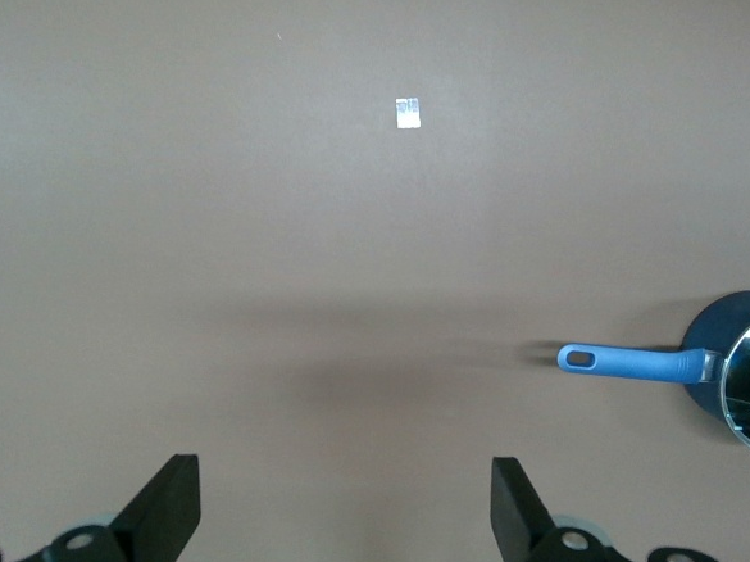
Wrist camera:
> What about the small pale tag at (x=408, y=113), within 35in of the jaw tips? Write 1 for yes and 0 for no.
1
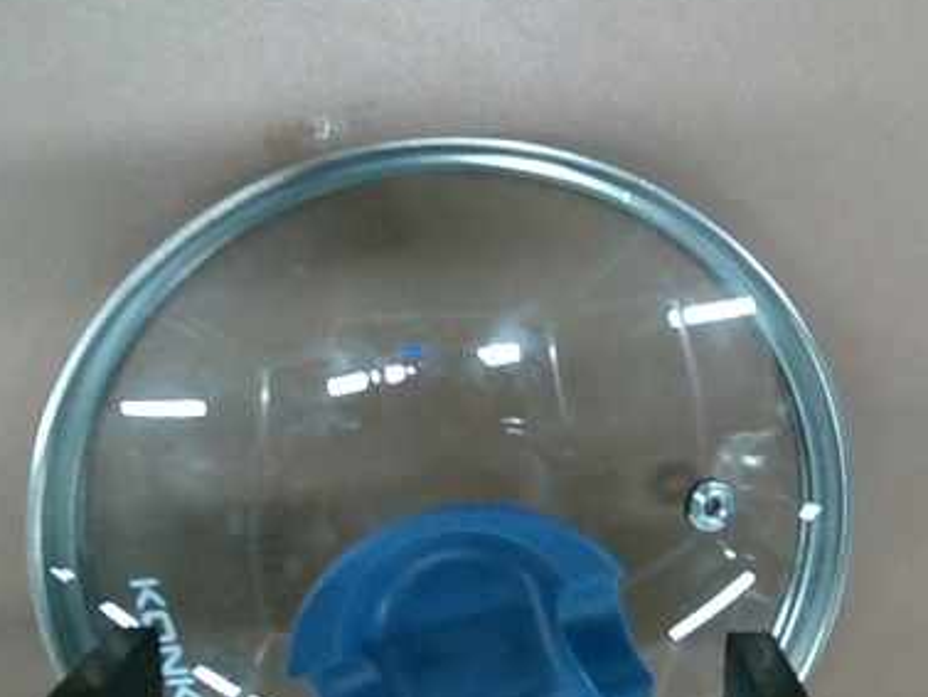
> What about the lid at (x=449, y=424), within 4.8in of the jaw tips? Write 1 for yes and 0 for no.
1
